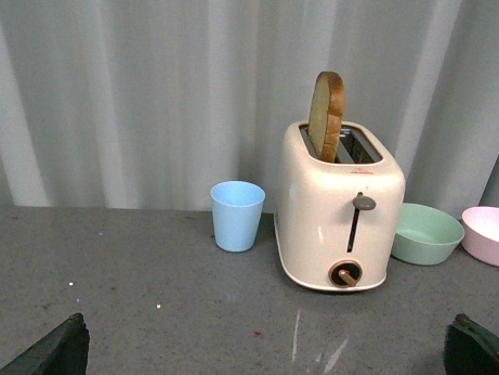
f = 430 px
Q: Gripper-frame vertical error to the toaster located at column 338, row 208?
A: Down 142 millimetres.
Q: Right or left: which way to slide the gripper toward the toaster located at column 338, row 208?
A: Right.
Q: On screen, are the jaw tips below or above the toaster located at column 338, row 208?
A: Below.
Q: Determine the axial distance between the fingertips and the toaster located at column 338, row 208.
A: 357 millimetres.
